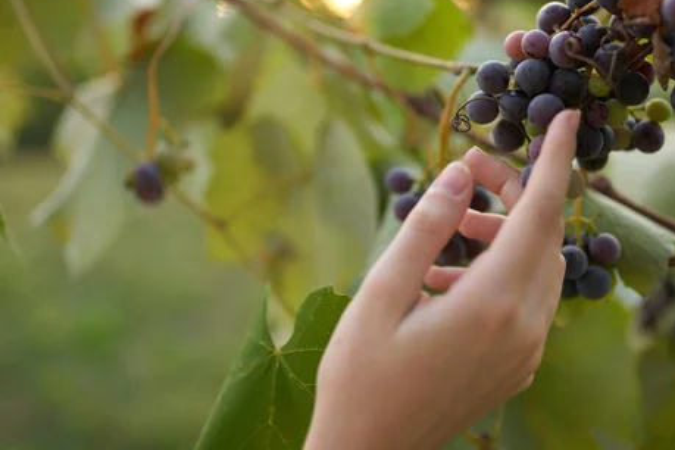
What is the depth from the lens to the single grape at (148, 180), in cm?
61.8
